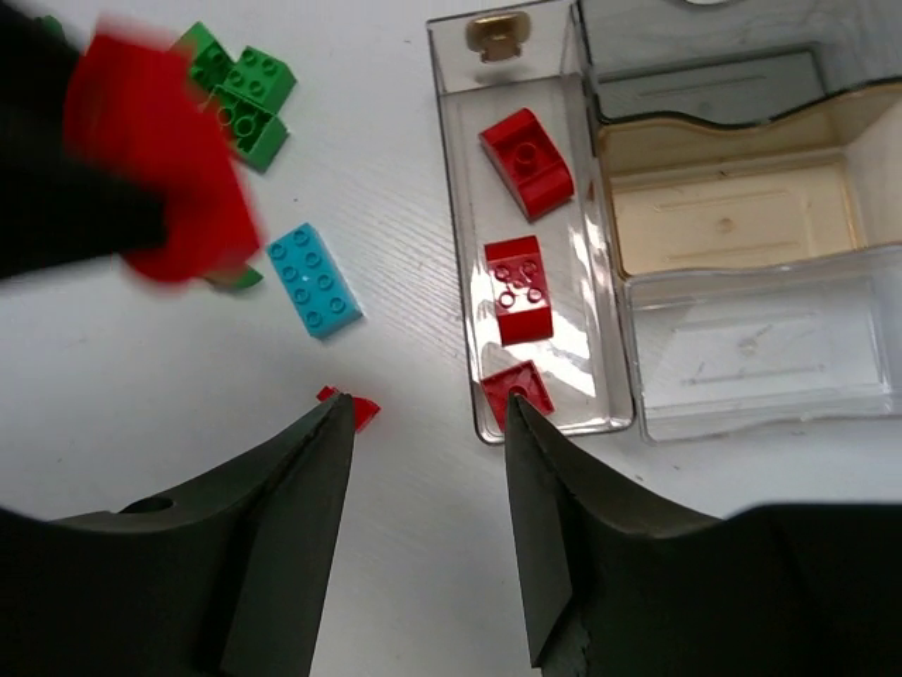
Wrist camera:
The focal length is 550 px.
Question: Suppose the gripper grabbed at its current spot and missed the green brick near [258, 78]; from the camera's view, was the green brick near [258, 78] to the right or left of the miss?
Answer: left

Question: If this photo were mirrored side-to-side, on which side of centre would the green brick near [258, 78] be: left or right?
Answer: right

Question: Trimming the picture strip by strip from its top, does the cyan-blue brick near [317, 289] survive longer than the green brick near [258, 78]?
Answer: yes

